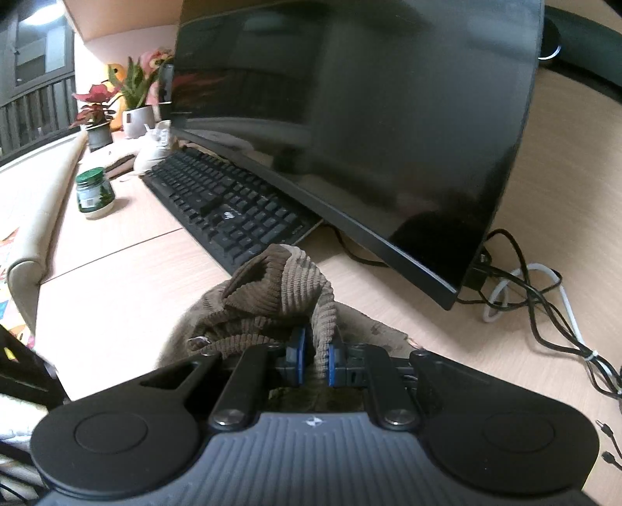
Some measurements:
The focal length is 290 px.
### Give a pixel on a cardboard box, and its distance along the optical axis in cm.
not in view

### Say which is more distant from the camera: point (338, 109) or point (203, 116).
point (203, 116)

### how far away is the monitor at (350, 117) from the camera in this shot
In cm, please.
21.3 cm

### From where this photo was taken, how far away is point (394, 163)? In cm, please.
19.9 cm

